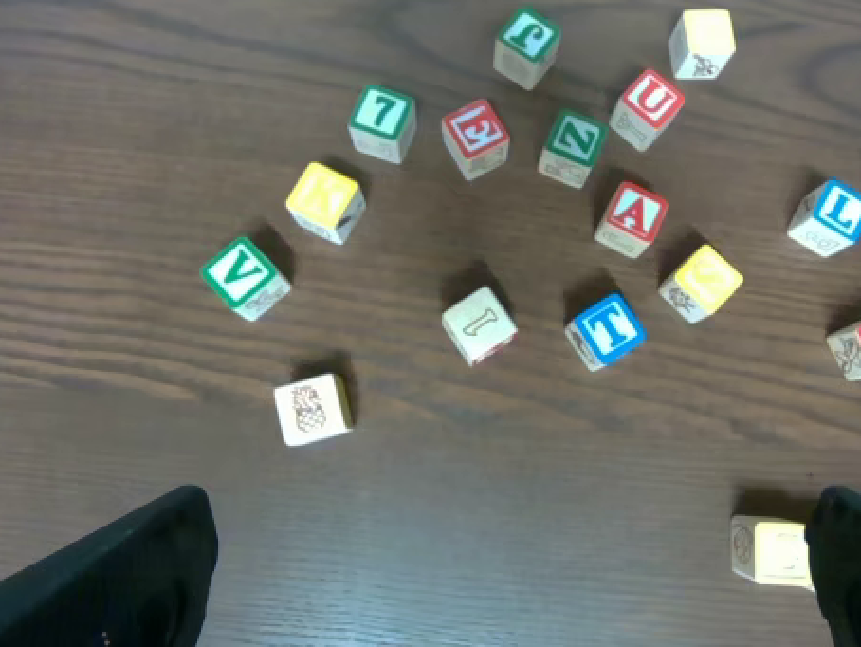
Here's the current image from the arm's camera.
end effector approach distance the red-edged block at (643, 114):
30.7 cm
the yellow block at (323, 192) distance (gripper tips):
27.9 cm
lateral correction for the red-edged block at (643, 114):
Right 8.1 cm
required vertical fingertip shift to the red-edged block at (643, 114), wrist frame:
Up 1.4 cm
